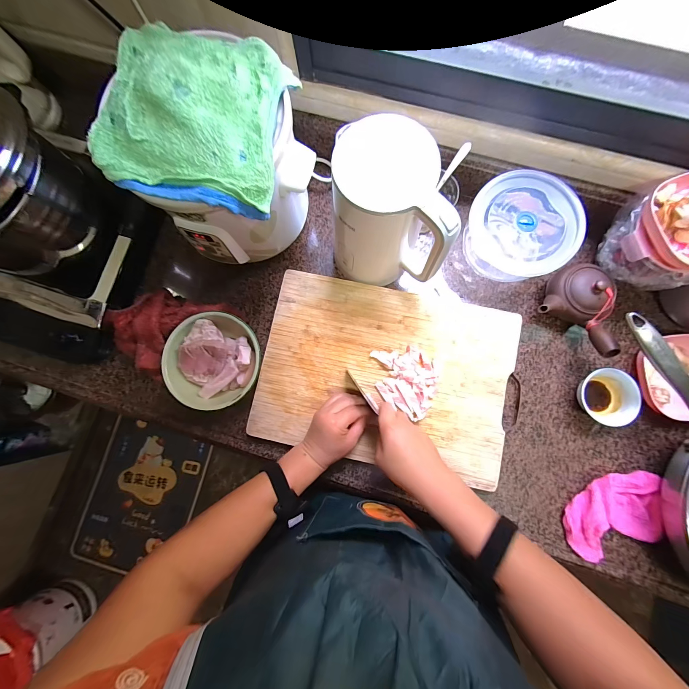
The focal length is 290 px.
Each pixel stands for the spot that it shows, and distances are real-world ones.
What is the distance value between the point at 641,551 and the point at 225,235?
865 mm

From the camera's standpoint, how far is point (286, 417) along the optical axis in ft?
1.69

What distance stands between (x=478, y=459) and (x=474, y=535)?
0.20 m

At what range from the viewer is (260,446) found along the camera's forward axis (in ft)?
1.73

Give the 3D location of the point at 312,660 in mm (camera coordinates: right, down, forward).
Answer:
(-19, 188, 173)

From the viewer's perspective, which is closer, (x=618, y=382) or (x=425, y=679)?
(x=425, y=679)

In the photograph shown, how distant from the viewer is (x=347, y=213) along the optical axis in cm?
39.6

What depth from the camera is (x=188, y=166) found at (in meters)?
0.34

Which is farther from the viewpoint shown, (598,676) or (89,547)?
(89,547)

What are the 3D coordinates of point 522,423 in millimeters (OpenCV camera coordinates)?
(318, 141, 519)

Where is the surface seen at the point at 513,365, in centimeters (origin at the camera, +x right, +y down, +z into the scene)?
(29.7, 3.7, 51.1)

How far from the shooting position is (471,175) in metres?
0.53

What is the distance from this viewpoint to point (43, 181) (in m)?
0.40

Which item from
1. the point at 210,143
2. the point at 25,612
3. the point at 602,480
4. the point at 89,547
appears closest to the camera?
the point at 210,143

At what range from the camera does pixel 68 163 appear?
19.15 inches

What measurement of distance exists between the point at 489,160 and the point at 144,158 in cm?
53.1

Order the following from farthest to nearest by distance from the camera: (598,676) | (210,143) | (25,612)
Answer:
(25,612) > (210,143) > (598,676)

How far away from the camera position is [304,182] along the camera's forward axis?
16.78 inches

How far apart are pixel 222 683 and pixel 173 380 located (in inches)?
17.00

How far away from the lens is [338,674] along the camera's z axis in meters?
0.17

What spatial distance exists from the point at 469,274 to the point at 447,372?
0.20 metres

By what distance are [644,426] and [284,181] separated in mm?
729

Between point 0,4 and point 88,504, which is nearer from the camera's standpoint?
point 0,4
